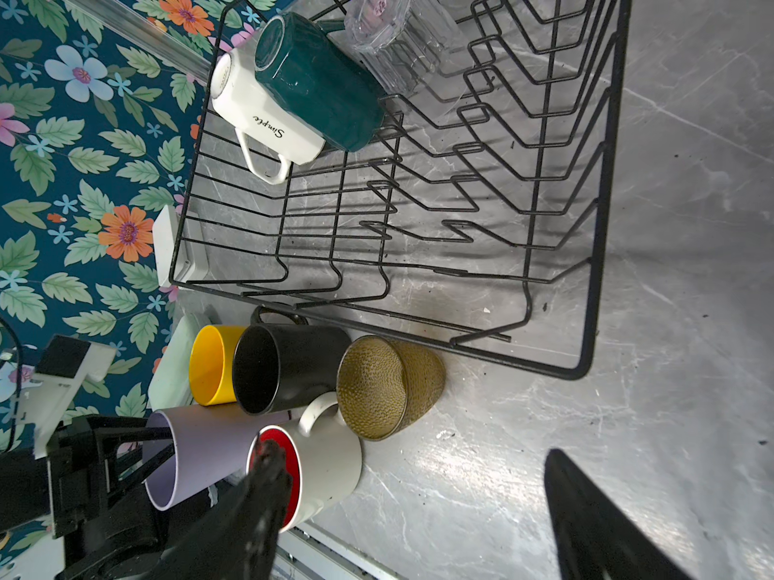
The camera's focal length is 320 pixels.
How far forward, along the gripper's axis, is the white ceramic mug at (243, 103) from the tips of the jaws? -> 0.314 m
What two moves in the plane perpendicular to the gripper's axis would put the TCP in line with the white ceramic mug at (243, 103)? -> 0.168 m to the left, 0.090 m up
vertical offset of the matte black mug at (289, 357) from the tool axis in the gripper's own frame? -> 0.103 m down
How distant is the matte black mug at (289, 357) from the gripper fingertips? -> 0.228 m
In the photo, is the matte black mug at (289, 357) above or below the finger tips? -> above
